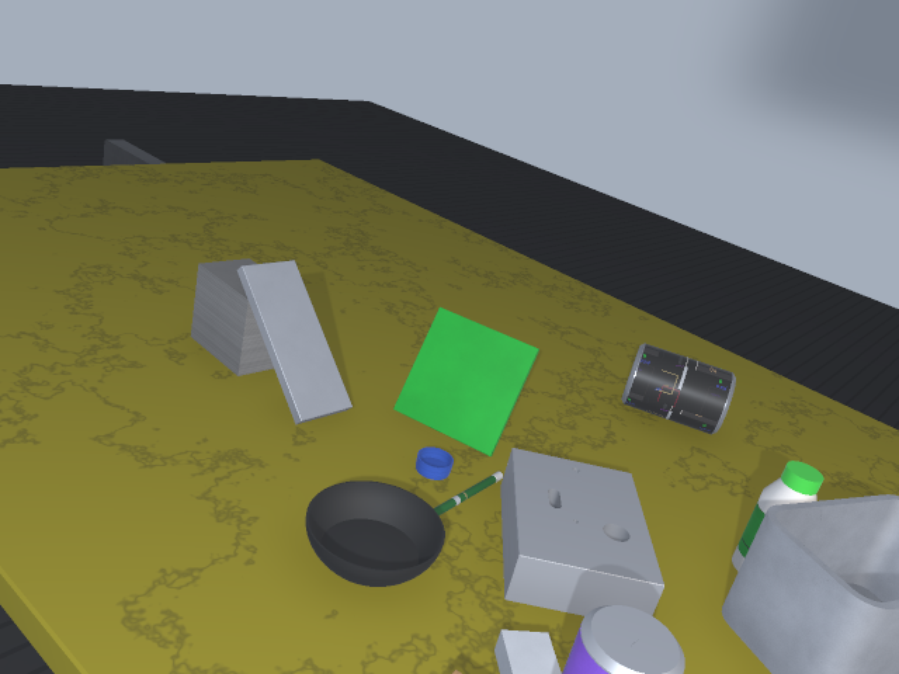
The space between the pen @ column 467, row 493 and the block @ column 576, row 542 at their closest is 0.004 metres.
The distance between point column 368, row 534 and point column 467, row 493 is 0.110 metres.
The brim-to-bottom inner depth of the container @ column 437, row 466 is 0.010 metres.
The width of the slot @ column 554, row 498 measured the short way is 0.010 metres.
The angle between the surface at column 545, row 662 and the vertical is 90 deg.
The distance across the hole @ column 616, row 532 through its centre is 0.022 metres.
